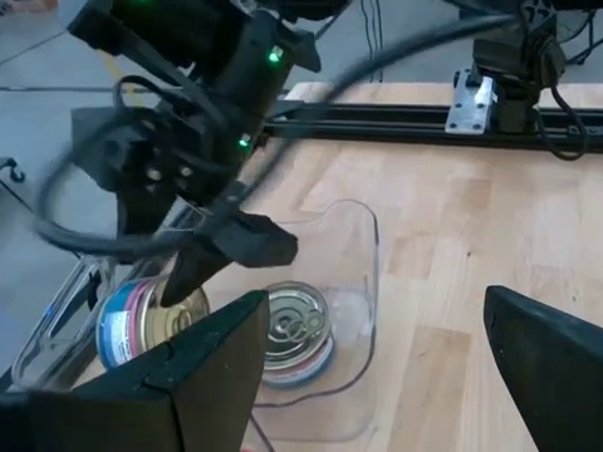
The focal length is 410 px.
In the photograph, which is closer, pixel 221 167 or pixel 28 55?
pixel 221 167

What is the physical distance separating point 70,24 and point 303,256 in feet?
0.98

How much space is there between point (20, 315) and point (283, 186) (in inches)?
65.61

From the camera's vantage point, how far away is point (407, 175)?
1.680 ft

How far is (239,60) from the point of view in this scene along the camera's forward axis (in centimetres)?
25.3

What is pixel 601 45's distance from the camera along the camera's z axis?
7.238 ft

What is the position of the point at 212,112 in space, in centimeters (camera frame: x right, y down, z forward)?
(-5.4, -7.0, 25.8)

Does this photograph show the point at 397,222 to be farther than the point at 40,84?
No

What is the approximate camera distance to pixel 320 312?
362mm

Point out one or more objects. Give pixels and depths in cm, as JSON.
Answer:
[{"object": "upright silver-topped can", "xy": [297, 329], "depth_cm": 34.9}]

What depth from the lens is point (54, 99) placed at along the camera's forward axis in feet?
11.16

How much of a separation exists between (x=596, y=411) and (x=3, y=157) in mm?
3123

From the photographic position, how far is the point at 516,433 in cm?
27.7

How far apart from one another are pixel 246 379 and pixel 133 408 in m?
0.04

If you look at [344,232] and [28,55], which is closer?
[344,232]

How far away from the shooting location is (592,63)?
6.852 feet

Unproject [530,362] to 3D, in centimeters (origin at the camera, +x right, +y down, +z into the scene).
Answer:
(4.7, 2.8, 8.0)

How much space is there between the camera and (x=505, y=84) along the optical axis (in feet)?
1.54
